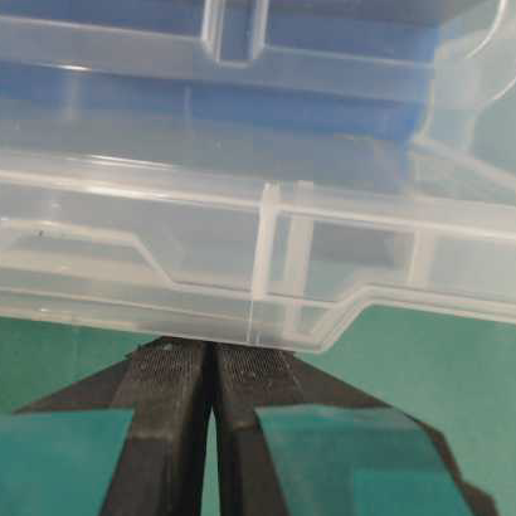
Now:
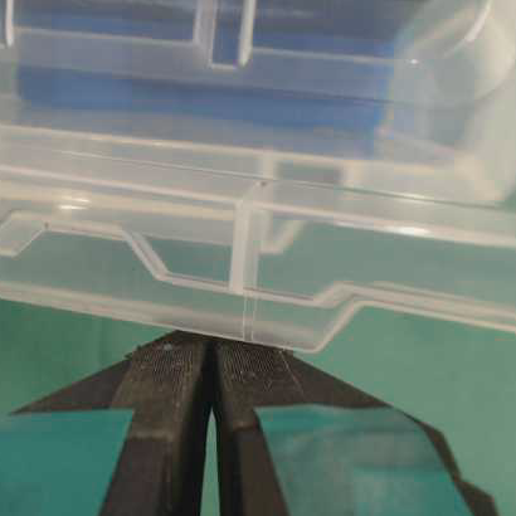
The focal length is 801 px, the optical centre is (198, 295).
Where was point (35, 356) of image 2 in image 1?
[1, 397]
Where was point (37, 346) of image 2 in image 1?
[3, 386]
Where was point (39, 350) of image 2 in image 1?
[6, 390]
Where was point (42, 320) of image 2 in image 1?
[9, 355]
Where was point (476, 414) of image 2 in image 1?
out of view
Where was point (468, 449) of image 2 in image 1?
out of view
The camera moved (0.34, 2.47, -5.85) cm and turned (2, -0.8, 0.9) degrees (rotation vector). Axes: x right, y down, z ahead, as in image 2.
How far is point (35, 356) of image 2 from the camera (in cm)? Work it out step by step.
In image 1: (1, 397)
Lens distortion: small
With the camera's turn undone = (1, 397) rotated by (-2, 0.8, -0.9) degrees = (14, 428)
Disparity in y = 428 − 356 = 72 px
Pixels from centre = 428 − 295 = 133 px
Depth = (focal length × move down − pixels from centre × move ahead) / disparity = (801 × 2.47 − 133 × (-5.85)) / 72 = (1978.47 − (-778.05)) / 72 = 2756.52 / 72 = 38.3 cm
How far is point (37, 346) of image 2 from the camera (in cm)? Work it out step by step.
In image 1: (3, 386)
Lens distortion: small
With the camera's turn undone = (3, 386) rotated by (-2, 0.8, -0.9) degrees = (16, 417)
Disparity in y = 417 − 346 = 71 px
Pixels from centre = 417 − 295 = 122 px
Depth = (focal length × move down − pixels from centre × move ahead) / disparity = (801 × 2.47 − 122 × (-5.85)) / 71 = (1978.47 − (-713.7)) / 71 = 2692.17 / 71 = 37.9 cm
